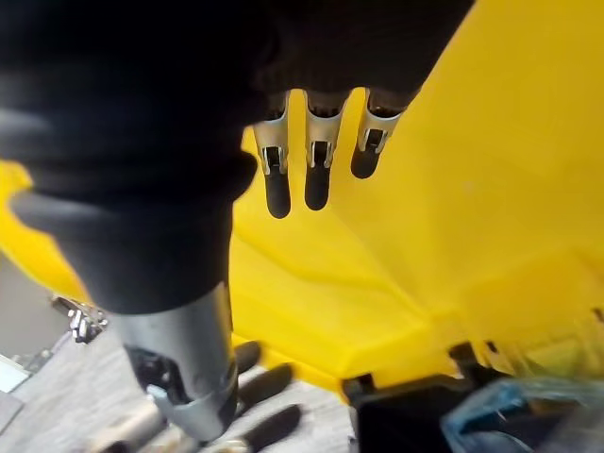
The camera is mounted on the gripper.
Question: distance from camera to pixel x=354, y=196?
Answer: 19.2 cm

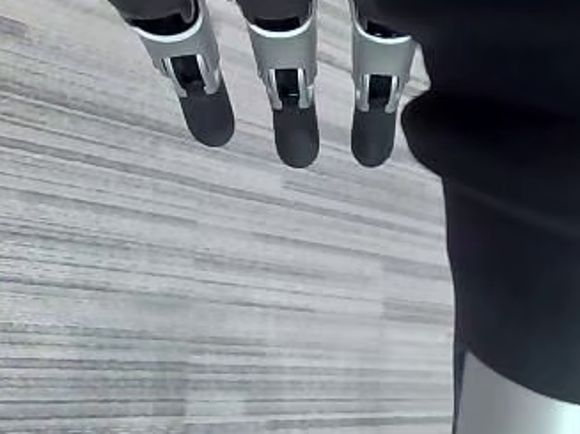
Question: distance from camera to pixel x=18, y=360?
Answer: 57.7 cm

